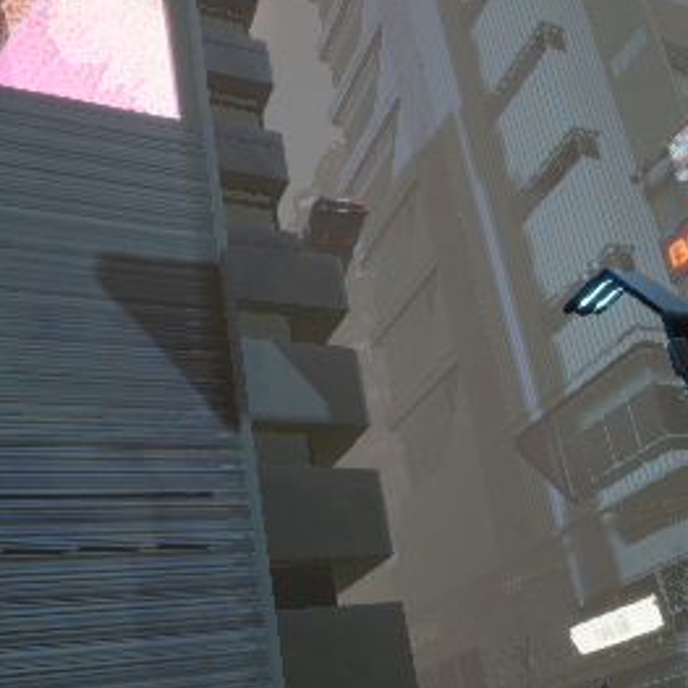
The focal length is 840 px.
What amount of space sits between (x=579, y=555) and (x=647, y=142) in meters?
18.0

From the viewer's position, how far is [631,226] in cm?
3552

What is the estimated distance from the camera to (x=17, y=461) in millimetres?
12224

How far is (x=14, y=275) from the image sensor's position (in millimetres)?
13813

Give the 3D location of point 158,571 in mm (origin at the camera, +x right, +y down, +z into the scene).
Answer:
(-2718, 3396, 12094)

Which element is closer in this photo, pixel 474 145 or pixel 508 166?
pixel 508 166

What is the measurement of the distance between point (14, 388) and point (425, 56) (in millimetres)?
42215

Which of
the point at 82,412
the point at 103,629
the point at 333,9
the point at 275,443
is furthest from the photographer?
the point at 333,9

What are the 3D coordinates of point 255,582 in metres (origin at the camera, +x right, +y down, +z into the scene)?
(-1.36, 3.71, 12.54)

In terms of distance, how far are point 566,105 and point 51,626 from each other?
109ft

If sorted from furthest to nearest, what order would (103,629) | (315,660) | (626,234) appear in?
1. (626,234)
2. (315,660)
3. (103,629)

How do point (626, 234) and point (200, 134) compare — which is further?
point (626, 234)

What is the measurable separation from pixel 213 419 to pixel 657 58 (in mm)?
31050

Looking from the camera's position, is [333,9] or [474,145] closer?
[474,145]

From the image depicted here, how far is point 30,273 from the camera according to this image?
13945 mm

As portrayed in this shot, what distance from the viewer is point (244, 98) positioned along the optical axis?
23.0 m

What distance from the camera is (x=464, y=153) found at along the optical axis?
150 ft

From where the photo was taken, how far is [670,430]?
31174 mm

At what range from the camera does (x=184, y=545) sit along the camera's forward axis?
1250cm

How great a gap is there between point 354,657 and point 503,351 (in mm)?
26693

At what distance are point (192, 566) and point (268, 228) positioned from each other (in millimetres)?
9971

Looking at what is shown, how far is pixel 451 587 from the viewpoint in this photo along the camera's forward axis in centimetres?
4293

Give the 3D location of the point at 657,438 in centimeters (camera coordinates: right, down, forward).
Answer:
(1211, 373, 3137)
